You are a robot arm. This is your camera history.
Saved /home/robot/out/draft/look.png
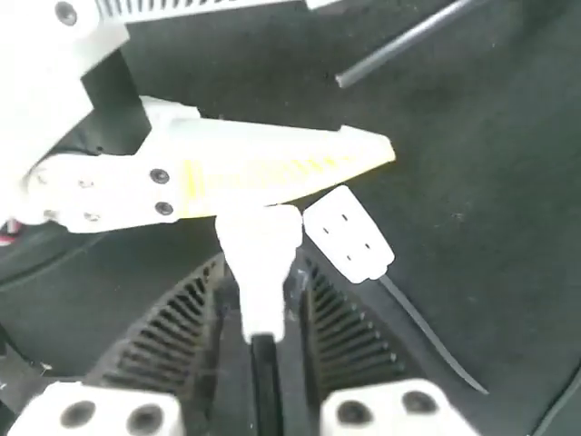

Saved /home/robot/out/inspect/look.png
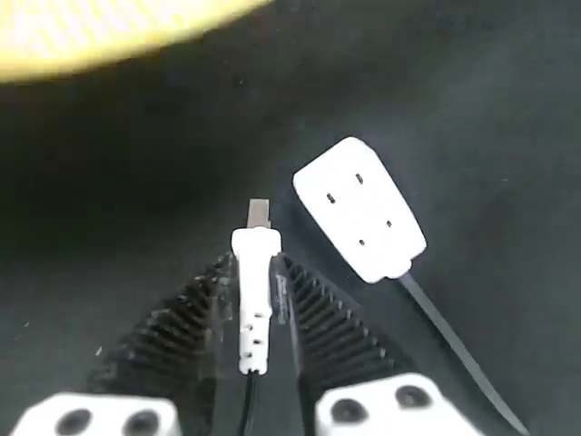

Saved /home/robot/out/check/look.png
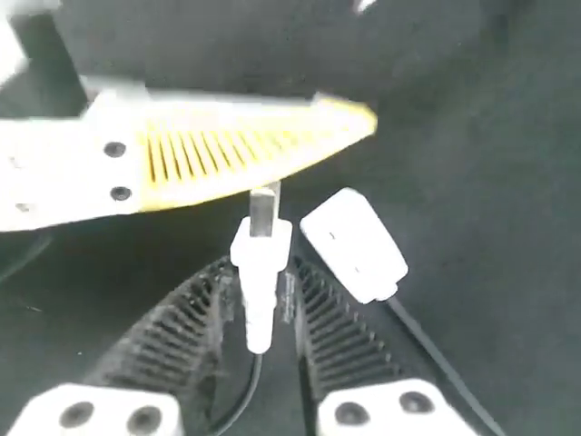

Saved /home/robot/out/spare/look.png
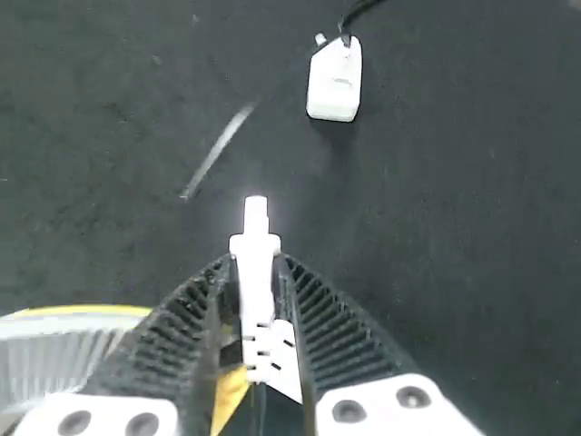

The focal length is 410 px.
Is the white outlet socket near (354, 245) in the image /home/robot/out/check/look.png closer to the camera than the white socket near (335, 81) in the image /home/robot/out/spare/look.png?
Yes

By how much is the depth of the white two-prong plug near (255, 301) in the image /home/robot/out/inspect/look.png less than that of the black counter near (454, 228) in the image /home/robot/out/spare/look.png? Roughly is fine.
0.11 m

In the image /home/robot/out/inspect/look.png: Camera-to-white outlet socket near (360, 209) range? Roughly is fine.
Approximately 0.15 m

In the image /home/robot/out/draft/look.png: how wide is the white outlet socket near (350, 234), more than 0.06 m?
No

